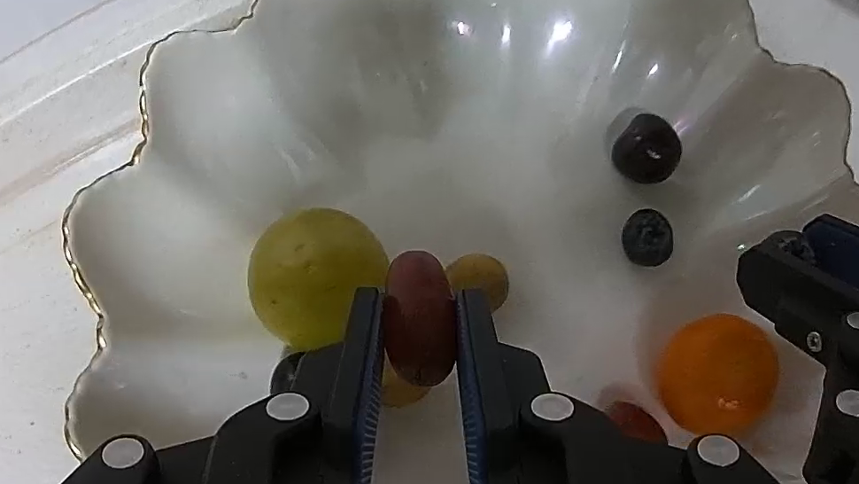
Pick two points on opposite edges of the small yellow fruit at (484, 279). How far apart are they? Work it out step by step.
Actual span: about 2.2 cm
Endpoints: (452, 262), (508, 292)
Span in the image = sqrt((508 - 452)^2 + (292 - 262)^2) = 64 px
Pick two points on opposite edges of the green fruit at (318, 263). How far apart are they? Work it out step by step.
Actual span: about 4.5 cm
Endpoints: (267, 329), (355, 218)
Span in the image = sqrt((355 - 267)^2 + (329 - 218)^2) = 142 px
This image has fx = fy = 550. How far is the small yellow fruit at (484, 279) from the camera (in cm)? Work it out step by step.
Depth = focal length * actual span / span in the image = 550 * 2.2 / 64 = 18.9 cm
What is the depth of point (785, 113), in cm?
18.1
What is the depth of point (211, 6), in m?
0.215
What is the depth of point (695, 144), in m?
0.207
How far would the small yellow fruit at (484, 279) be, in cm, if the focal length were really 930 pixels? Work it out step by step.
Depth = focal length * actual span / span in the image = 930 * 2.2 / 64 = 32.0 cm
